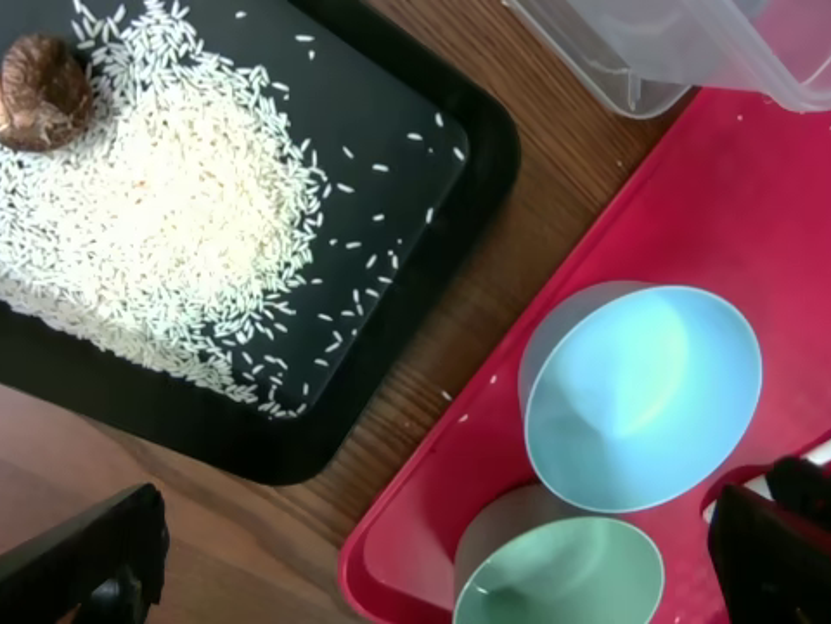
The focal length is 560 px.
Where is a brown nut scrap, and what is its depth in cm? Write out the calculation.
Pixel: (35, 96)
Endpoints: (33, 35), (33, 151)
Size in pixels = 151 - 35 = 116 px
Physical size ≈ 3.8 cm
Depth = focal length * physical size / size in pixels = 560 * 3.8 / 116 = 18.3 cm
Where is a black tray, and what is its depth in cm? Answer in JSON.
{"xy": [405, 104], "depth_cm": 23.8}
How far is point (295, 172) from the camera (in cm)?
23.7
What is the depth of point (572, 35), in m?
0.24
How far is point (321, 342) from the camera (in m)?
0.27
